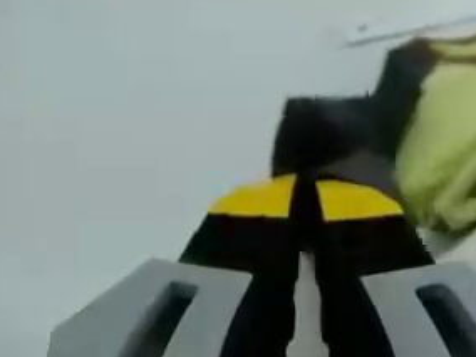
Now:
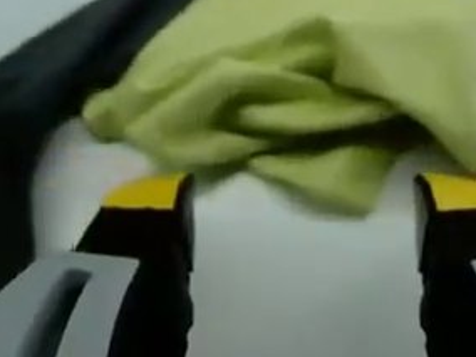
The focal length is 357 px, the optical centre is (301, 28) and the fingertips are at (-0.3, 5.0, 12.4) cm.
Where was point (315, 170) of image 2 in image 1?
out of view
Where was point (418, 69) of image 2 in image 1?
out of view
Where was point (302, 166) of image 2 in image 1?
out of view
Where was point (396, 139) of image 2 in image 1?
out of view
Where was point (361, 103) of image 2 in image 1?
out of view
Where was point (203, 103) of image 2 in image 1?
[470, 182]
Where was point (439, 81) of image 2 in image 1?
out of view
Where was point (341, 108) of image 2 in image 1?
out of view
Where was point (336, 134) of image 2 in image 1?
out of view
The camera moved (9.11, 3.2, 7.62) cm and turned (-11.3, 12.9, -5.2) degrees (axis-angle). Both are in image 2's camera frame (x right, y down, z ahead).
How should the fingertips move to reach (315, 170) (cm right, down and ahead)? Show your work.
Same point in image 1: out of view, so can't triangulate
Depth by eye ≈ 15.3 cm
Right of the camera ≈ 0.7 cm
Down from the camera ≈ 6.5 cm
From the fingertips = (right, down, depth) - fingertips = (0.7, 6.5, 15.3) - (-0.3, 5.0, 12.4) = (1.0, 1.5, 2.9) cm
Between the fingers? no
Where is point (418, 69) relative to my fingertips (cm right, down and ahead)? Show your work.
Same point in image 1: out of view, so can't triangulate
Depth by eye ≈ 15.2 cm
Right of the camera ≈ 5.2 cm
Down from the camera ≈ 1.8 cm
From the fingertips = (right, down, depth) - fingertips = (5.2, 1.8, 15.2) - (-0.3, 5.0, 12.4) = (5.5, -3.2, 2.8) cm
Between the fingers? no
